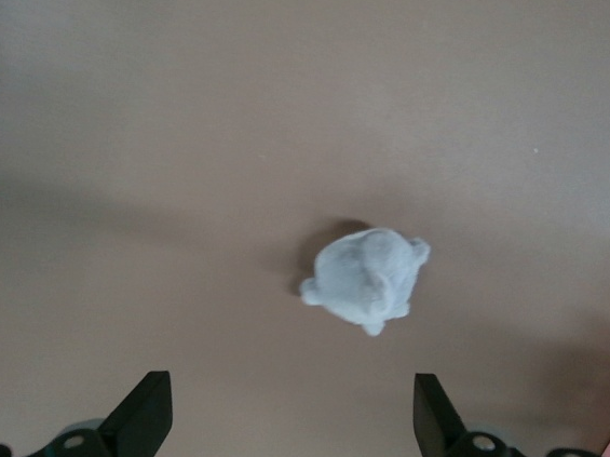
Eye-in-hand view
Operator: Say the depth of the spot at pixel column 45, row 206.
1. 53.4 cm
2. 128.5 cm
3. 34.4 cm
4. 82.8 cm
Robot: 3.
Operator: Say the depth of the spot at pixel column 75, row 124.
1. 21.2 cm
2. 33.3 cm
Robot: 2.
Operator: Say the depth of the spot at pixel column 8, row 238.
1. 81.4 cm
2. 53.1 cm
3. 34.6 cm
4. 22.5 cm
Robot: 3.
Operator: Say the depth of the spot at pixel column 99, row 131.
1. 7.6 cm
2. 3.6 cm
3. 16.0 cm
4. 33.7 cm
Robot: 4.
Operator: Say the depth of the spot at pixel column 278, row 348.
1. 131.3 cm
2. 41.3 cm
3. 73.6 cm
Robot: 2.
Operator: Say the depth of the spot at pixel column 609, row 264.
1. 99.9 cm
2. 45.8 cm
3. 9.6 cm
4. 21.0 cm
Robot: 2.
